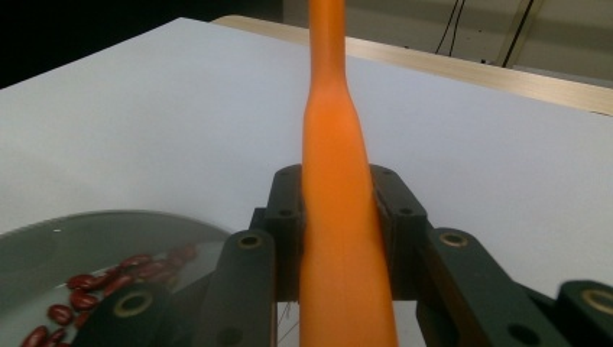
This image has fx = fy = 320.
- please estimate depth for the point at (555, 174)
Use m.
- I'd say 0.217m.
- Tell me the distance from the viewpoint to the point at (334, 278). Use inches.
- Maybe 2.9in.
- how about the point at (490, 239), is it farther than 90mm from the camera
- yes
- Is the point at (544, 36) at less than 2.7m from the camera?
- yes
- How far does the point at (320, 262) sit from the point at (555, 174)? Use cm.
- About 22.1cm.
